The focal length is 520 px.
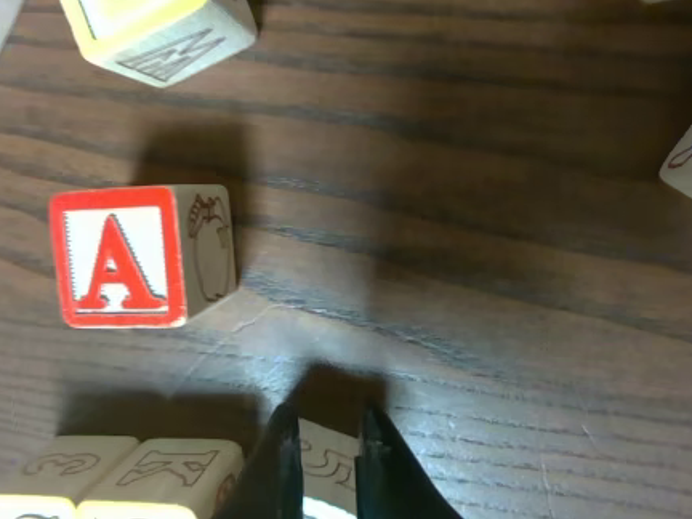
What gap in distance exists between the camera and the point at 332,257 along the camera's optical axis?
0.129 m

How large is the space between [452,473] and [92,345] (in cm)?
10.3

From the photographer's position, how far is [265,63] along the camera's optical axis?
0.125 metres

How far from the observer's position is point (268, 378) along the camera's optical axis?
0.136m

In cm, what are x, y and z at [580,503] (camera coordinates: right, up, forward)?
(5.6, -5.9, 12.8)

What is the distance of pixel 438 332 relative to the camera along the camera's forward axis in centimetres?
12.8

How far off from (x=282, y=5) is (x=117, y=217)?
0.209 ft

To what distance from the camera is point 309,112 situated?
125mm

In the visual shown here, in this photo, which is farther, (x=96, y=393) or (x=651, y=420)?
(x=96, y=393)

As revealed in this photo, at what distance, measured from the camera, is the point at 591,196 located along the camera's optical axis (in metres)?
0.119

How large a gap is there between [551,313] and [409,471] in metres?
0.069

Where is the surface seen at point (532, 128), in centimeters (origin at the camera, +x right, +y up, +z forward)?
(4.1, 2.9, 11.8)

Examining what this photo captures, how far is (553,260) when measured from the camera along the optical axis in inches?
4.79

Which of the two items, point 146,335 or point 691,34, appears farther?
point 146,335

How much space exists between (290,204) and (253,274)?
2.1 cm

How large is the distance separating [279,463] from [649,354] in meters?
0.093

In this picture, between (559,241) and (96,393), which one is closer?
(559,241)

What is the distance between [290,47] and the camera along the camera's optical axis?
0.124 meters

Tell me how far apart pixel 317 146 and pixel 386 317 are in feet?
0.148

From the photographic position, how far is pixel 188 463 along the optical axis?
129 mm

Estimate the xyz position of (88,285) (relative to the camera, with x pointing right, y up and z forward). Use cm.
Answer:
(-5.5, -0.6, 10.7)
